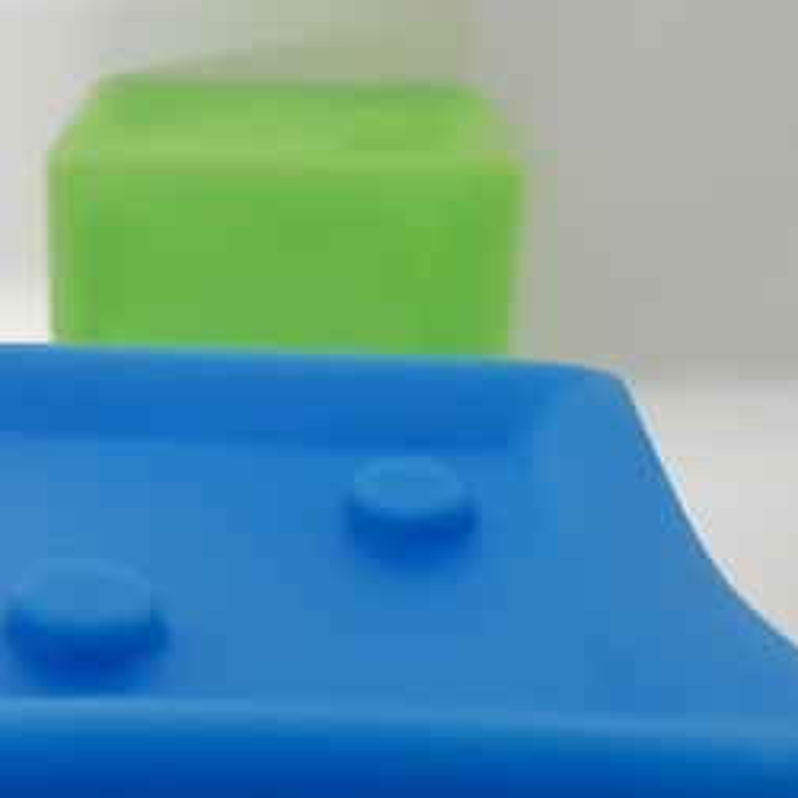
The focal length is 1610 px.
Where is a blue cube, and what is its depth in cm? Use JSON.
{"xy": [55, 790], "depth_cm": 7.1}
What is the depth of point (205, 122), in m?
0.210
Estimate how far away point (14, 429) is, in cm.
9.9
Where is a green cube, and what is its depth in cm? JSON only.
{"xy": [228, 215], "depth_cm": 18.3}
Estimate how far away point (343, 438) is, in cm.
10.1
